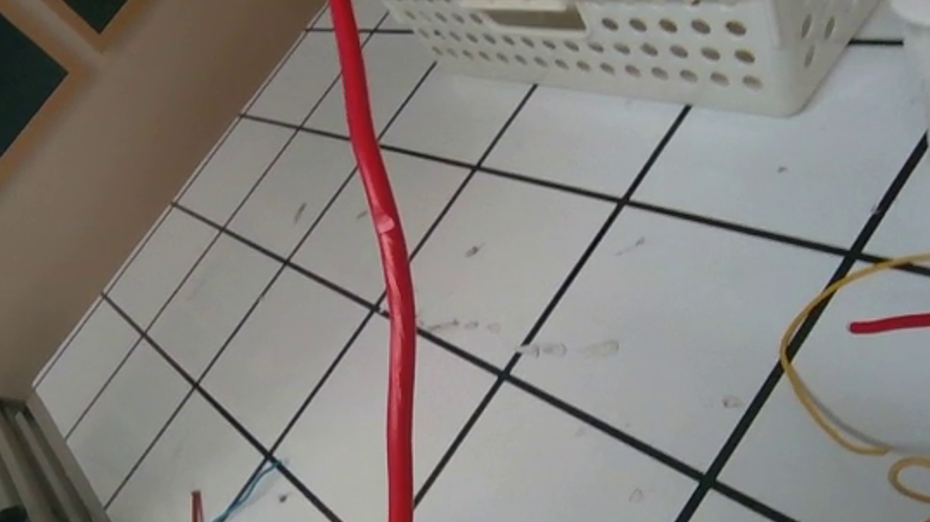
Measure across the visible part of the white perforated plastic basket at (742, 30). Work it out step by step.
Real size ≈ 24.1 cm
Opposite edges: (403, 23), (861, 23)
Size in pixels = 861 - 403 = 458 px
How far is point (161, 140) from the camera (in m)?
0.647
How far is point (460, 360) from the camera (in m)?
0.330
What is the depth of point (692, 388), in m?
0.258
